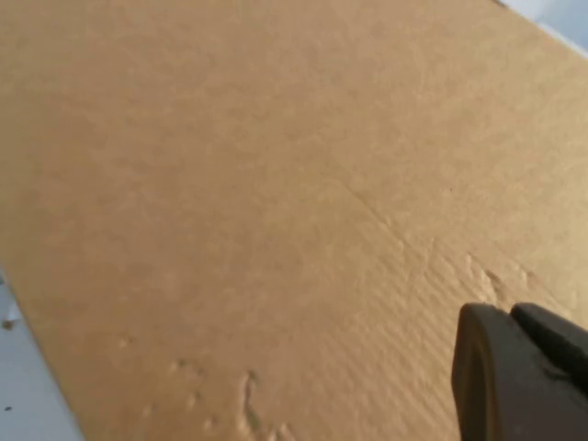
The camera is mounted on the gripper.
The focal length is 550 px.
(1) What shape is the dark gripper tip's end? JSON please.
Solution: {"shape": "rounded"}
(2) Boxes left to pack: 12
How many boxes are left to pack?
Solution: 12 boxes
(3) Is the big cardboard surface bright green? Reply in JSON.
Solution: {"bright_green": false, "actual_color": "brown"}
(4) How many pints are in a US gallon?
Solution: 8 pints
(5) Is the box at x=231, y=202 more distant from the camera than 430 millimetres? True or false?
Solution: False
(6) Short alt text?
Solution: Close-up of dented brown cardboard
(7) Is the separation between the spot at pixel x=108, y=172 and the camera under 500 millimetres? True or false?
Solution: True
